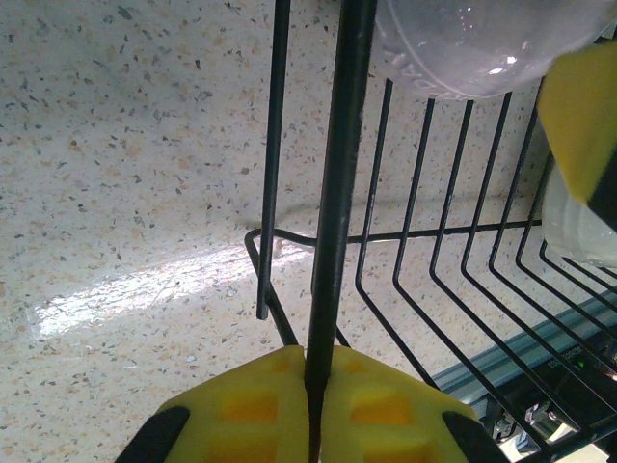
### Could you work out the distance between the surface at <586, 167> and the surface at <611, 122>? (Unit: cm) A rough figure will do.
1 cm

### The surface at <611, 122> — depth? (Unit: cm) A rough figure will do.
7 cm

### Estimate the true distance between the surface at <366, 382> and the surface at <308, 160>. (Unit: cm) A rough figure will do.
13 cm

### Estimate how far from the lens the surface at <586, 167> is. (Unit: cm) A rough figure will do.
8 cm

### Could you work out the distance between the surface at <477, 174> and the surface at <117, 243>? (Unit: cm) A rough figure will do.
21 cm

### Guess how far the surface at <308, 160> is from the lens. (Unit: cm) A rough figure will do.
18 cm

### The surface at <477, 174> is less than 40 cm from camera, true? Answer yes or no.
yes

